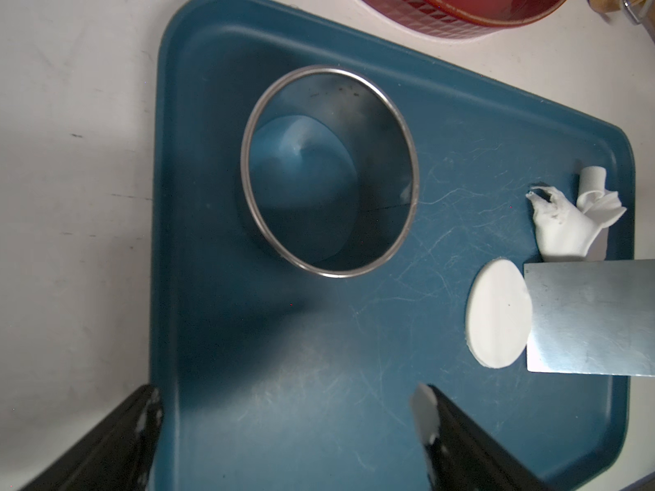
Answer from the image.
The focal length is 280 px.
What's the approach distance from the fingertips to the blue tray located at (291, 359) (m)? About 0.031 m.
